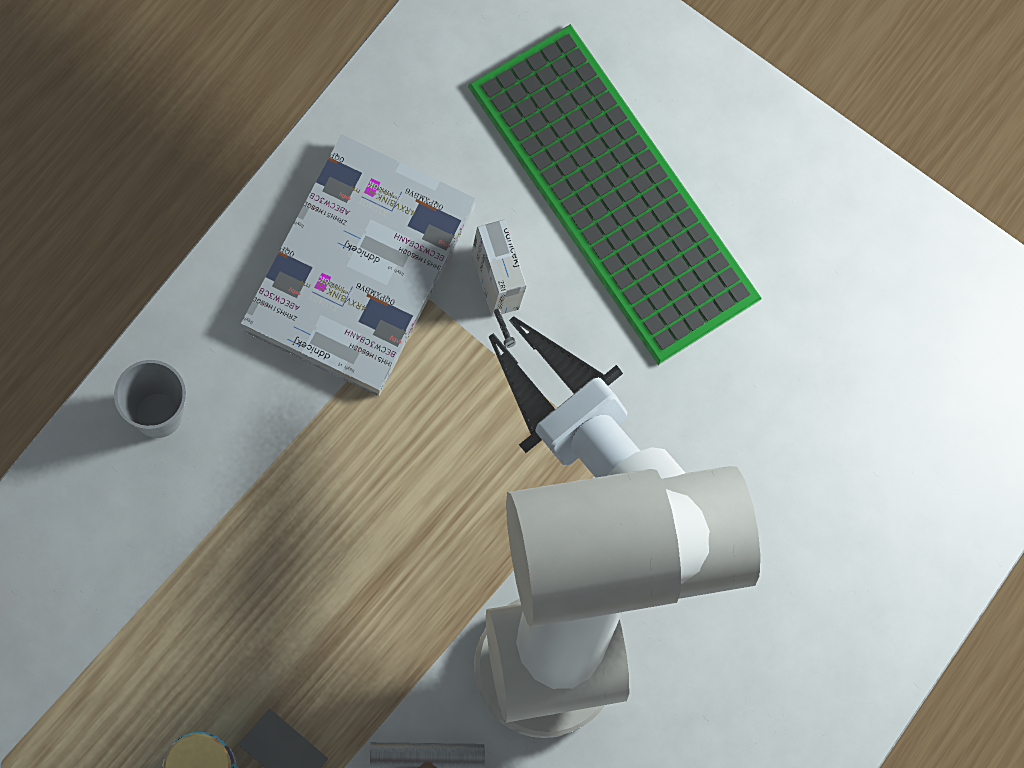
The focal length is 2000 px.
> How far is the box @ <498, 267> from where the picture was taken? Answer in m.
About 1.97 m.
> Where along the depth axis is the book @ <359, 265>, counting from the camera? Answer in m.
About 2.02 m.
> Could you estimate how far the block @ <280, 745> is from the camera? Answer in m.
About 1.91 m.
